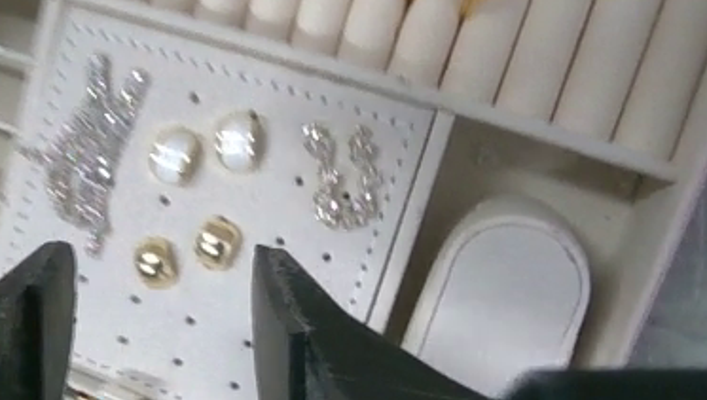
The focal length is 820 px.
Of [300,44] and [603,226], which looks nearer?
[300,44]

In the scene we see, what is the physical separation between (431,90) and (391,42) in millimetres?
17

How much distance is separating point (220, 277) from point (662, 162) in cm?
10.7

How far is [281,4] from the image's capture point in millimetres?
210

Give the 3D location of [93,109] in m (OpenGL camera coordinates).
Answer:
(-0.070, 0.024, -0.213)

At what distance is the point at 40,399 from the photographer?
0.419ft

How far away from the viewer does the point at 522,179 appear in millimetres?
233

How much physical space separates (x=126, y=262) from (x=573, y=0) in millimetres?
128

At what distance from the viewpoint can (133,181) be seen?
8.40 inches

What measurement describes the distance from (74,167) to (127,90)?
0.026 meters

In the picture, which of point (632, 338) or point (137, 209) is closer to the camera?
point (632, 338)

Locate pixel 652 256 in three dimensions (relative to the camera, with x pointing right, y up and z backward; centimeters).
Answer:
(6.3, -1.2, -19.3)

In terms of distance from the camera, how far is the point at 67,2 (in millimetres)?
212

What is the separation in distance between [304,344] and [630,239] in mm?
137

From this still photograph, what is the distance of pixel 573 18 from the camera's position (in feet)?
0.660

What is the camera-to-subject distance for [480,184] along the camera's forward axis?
233mm

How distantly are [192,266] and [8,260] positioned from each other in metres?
0.055

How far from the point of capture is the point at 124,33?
0.693 ft

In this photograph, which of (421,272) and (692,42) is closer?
(692,42)

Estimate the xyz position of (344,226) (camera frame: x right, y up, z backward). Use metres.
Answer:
(-0.003, -0.006, -0.207)

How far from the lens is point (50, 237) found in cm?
21.7
